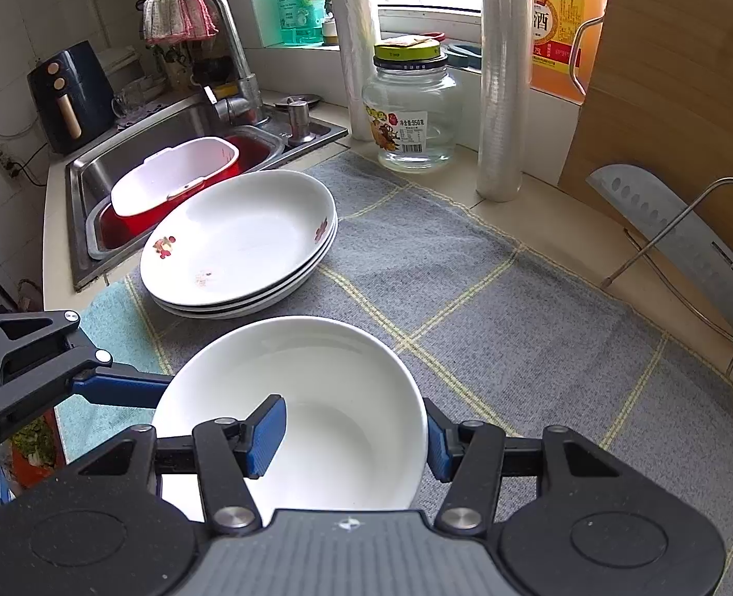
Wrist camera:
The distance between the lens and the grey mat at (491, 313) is 0.286 meters.
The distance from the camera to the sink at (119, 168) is 0.789 meters.
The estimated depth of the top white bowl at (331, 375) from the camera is 0.156 meters.
